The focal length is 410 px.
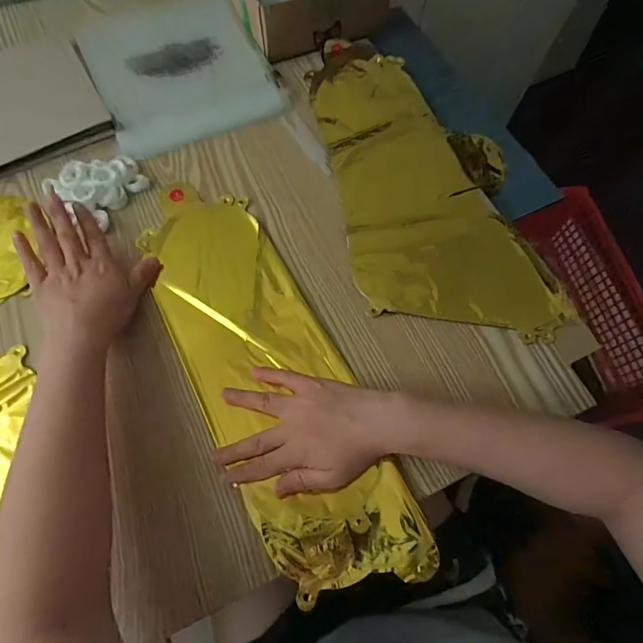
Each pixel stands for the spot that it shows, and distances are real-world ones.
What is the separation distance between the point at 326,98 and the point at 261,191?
17.2cm

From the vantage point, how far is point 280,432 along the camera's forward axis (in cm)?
35.2

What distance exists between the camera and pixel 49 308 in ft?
1.168

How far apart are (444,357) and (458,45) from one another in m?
0.465

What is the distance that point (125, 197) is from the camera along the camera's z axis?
0.460 metres

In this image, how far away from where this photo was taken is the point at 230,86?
581 millimetres

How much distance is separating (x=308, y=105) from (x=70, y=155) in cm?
29.5

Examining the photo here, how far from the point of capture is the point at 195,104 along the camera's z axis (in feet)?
1.902

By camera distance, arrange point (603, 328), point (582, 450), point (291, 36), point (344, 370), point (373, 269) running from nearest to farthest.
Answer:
point (582, 450), point (344, 370), point (373, 269), point (291, 36), point (603, 328)

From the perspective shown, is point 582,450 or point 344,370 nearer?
point 582,450

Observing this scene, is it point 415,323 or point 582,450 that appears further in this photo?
point 415,323

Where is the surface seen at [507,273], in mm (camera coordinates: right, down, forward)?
(200, -51, 440)

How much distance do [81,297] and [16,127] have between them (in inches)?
13.41

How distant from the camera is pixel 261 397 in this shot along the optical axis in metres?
0.370

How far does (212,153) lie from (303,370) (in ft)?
0.960

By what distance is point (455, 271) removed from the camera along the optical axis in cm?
43.5

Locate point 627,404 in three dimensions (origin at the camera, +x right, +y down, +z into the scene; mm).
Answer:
(619, 168, 831)

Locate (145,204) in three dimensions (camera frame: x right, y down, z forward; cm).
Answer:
(-19.7, -13.1, 46.1)

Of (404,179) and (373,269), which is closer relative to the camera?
(373,269)

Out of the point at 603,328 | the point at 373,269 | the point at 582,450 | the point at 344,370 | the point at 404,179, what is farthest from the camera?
the point at 603,328

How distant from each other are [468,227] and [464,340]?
13.2cm

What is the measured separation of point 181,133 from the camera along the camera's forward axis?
23.18 inches

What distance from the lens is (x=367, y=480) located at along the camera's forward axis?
0.355 metres
